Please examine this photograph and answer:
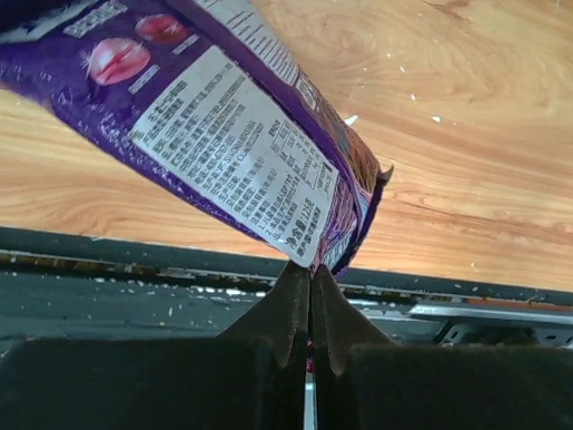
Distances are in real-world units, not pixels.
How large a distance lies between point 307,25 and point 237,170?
5.51 inches

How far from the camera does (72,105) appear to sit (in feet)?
0.430

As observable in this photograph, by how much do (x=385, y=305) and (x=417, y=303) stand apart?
0.036 metres

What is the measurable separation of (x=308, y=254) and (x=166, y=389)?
104 mm

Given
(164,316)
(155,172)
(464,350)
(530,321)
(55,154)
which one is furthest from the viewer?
(530,321)

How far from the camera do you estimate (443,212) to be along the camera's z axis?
34.6 cm

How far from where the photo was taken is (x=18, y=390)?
0.109 feet

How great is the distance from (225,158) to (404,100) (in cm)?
18.0

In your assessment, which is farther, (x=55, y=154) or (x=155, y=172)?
(x=55, y=154)

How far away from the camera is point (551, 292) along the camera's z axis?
1.500 ft

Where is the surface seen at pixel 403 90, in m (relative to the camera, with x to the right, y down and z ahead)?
(0.075, -0.080, 0.276)

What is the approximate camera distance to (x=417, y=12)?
0.814ft

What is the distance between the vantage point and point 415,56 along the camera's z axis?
0.264 m

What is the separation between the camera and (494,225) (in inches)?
14.46

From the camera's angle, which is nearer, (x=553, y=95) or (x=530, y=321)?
(x=553, y=95)

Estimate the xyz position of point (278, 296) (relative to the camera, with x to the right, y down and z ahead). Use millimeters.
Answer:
(-2, 20, 108)

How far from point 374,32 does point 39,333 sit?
12.37 inches

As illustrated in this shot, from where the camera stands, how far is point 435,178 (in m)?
0.324

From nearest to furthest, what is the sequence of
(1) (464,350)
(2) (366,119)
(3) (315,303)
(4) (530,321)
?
1. (1) (464,350)
2. (3) (315,303)
3. (2) (366,119)
4. (4) (530,321)

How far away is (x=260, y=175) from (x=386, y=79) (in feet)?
0.533

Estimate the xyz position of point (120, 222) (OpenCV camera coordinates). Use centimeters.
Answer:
(-10.8, 0.5, 29.1)

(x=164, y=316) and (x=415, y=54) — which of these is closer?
(x=415, y=54)

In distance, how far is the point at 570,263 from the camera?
0.425 metres
